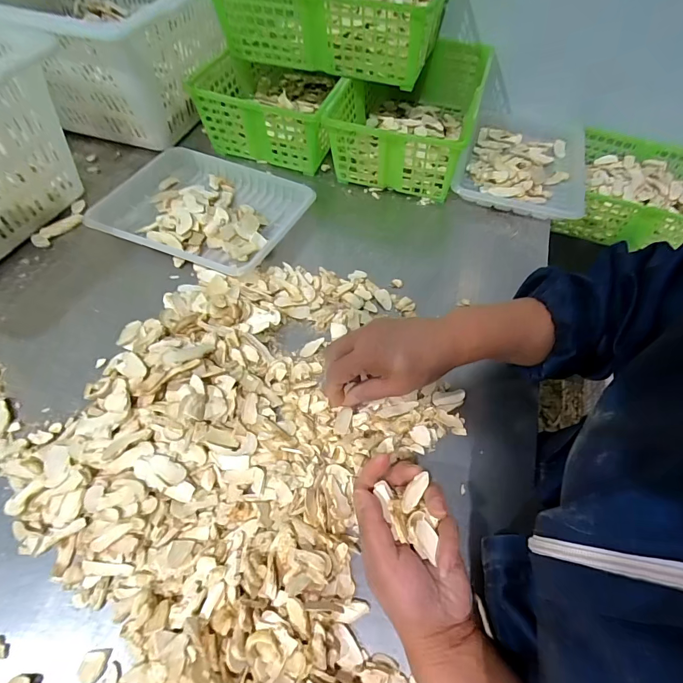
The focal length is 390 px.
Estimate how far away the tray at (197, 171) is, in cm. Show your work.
Edge pixels: (83, 224), (315, 195)
True size ≈ 33.9 cm
Size in the image = √((315 - 83)² + (224 - 195)²) = 234 px
Depth = focal length · true size / size in the image = 390 · 33.9 / 234 = 56.5 cm
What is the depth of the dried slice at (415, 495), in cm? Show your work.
Edge pixels: (426, 471), (404, 514)
True size ≈ 4.1 cm
Size in the image = √((426 - 404)² + (514 - 471)²) = 48 px
Depth = focal length · true size / size in the image = 390 · 4.1 / 48 = 33.3 cm
